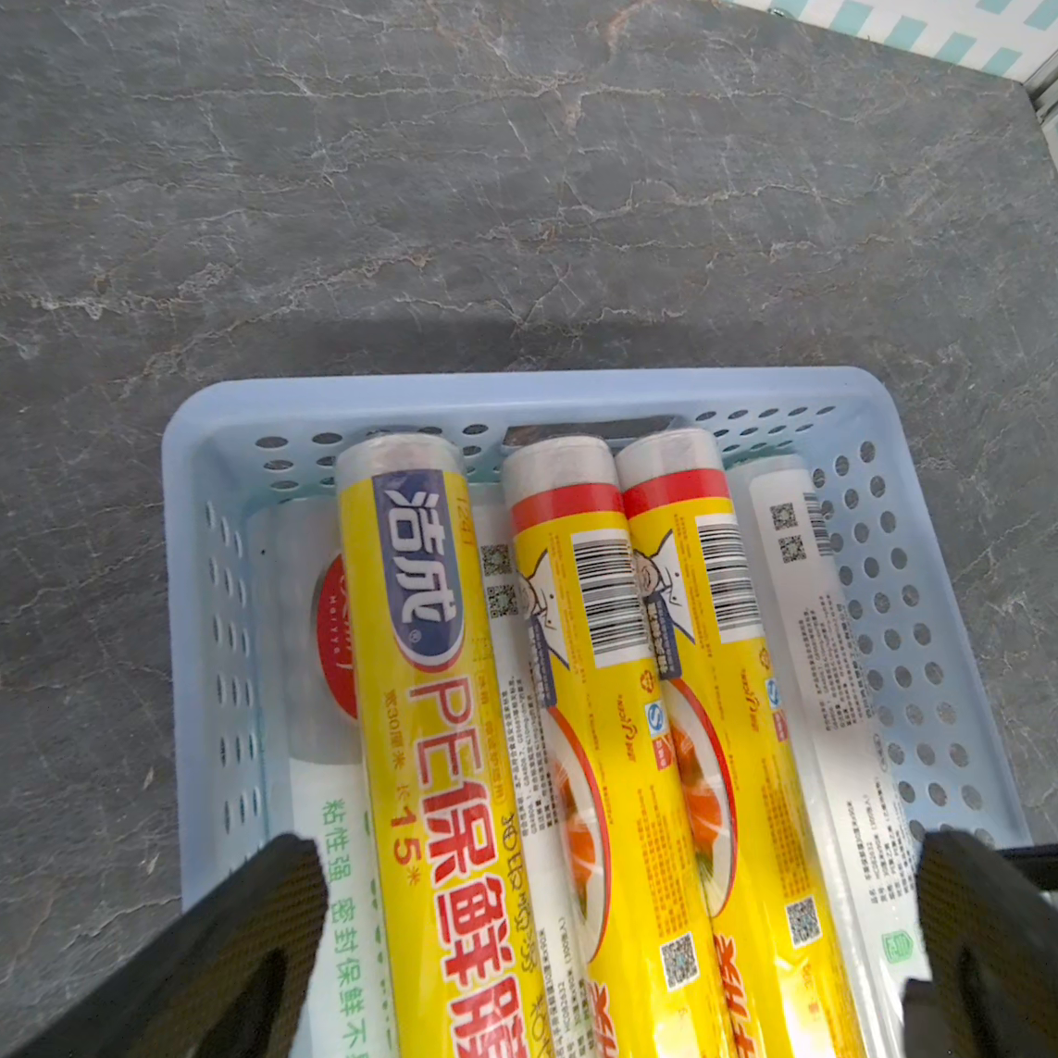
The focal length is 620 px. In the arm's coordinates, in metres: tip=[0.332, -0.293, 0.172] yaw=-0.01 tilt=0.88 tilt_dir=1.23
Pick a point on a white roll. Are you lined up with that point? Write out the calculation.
White roll: pixel (673, 452)
Where the gripper would land, going straight down: (500, 828)
Gap right in the image ≈ 0.055 m
Gap up in the image ≈ 0.111 m
Image right, in the arm's axes = (cos(yaw), sin(yaw)) = (cos(-0.01), sin(-0.01)) = (1.000, -0.010)
Image up, in the arm's axes = (-sin(yaw), cos(yaw)) = (0.010, 1.000)
Move = gap right × image right + gap up × image up = 0.055 × (1.000, -0.010) + 0.111 × (0.010, 1.000) = (0.056, 0.110) m
New position = tip + move = (0.332, -0.293) + (0.056, 0.110) = (0.388, -0.183) m
Distance to move = √(0.056² + 0.110²) = 0.123 m
Lined up (within 0.02 m)? 0.123 ≥ 0.02, so no
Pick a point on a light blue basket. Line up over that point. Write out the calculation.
Light blue basket: pixel (254, 436)
Where the gripper would land, going straight down: (500, 828)
Gap right in the image ≈ -0.074 m
Gap up in the image ≈ 0.095 m
Image right, in the arm's axes = (cos(yaw), sin(yaw)) = (cos(-0.01), sin(-0.01)) = (1.000, -0.010)
Image up, in the arm's axes = (-sin(yaw), cos(yaw)) = (0.010, 1.000)
Move = gap right × image right + gap up × image up = -0.074 × (1.000, -0.010) + 0.095 × (0.010, 1.000) = (-0.073, 0.096) m
New position = tip + move = (0.332, -0.293) + (-0.073, 0.096) = (0.259, -0.197) m
Distance to move = √((-0.073)² + 0.096²) = 0.121 m
Already lined up (within 0.02 m)? 0.121 ≥ 0.02, so no
